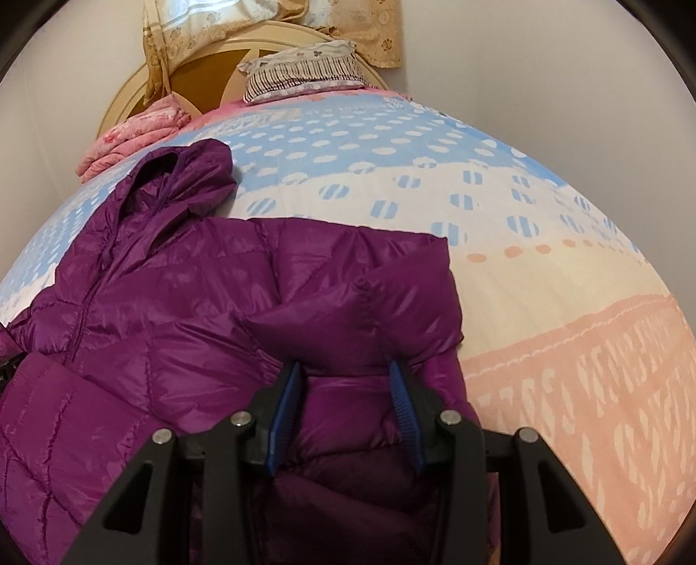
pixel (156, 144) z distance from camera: 75.2 cm
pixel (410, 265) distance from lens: 12.1 cm
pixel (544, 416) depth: 9.2 cm
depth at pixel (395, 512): 6.9 cm
